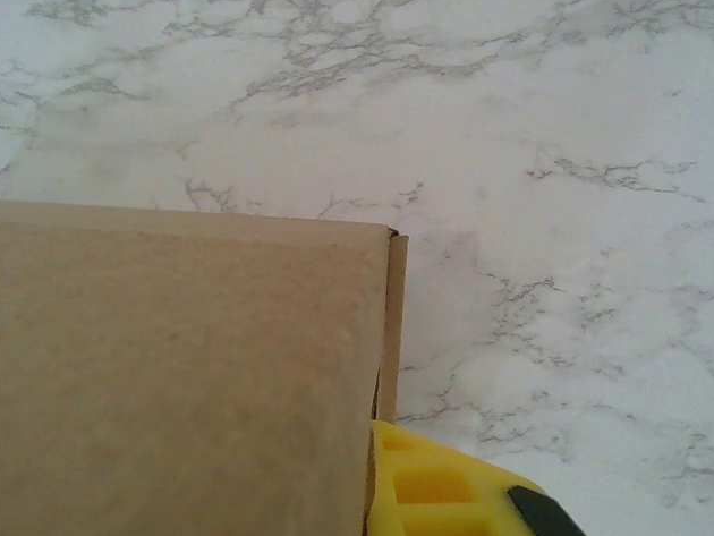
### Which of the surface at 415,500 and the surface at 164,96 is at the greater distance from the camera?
The surface at 164,96.

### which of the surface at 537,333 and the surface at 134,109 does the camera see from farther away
The surface at 134,109.

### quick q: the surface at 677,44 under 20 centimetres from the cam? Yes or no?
No.

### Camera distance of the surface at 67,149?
29.7 centimetres.

